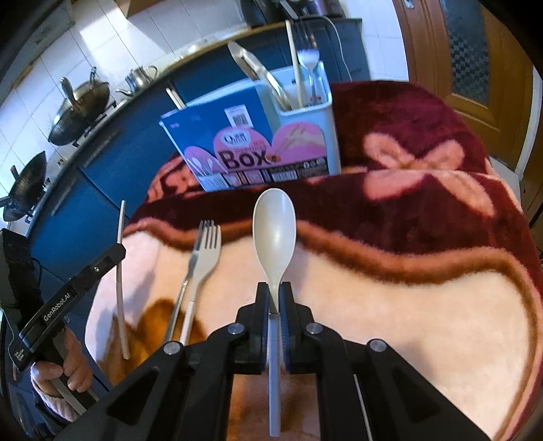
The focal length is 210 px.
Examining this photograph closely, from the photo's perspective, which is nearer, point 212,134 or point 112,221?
point 212,134

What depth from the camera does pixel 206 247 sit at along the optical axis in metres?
0.204

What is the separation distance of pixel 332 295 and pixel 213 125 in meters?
0.180

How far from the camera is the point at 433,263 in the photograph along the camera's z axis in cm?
11.7

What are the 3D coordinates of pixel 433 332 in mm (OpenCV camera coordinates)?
(104, 62, 93)

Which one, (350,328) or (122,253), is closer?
(350,328)

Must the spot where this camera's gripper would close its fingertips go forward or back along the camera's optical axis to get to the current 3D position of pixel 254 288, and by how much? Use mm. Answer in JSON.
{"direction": "forward", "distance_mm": 33}

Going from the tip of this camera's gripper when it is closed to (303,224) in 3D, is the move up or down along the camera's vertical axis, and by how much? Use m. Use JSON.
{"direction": "up", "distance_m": 0.046}

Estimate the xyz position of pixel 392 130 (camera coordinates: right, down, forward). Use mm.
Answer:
(154, -134, 209)

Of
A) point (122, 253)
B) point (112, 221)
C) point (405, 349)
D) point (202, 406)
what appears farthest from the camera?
point (112, 221)

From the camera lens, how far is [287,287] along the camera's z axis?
11.5cm

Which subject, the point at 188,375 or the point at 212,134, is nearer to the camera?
the point at 188,375

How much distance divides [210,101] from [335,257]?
0.555 ft

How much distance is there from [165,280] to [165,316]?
0.043 metres

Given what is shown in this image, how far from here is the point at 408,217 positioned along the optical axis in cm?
14.4

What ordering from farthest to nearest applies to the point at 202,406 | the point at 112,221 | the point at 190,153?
the point at 112,221 > the point at 190,153 > the point at 202,406

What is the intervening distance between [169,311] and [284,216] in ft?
0.480

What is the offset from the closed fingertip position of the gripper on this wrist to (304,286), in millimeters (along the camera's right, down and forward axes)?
(22, 1, 19)

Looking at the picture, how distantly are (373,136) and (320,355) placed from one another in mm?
252

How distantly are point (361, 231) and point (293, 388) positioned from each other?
0.126 m

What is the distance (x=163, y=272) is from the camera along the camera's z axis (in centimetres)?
21.2

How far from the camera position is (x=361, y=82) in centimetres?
33.0

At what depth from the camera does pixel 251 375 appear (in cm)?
12.1

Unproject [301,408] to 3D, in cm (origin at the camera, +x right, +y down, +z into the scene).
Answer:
(1.9, 11.1, 9.7)

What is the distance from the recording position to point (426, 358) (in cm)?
8.5

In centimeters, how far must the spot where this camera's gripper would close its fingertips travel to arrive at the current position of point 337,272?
4.9

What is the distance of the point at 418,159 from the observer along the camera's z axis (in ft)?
0.627
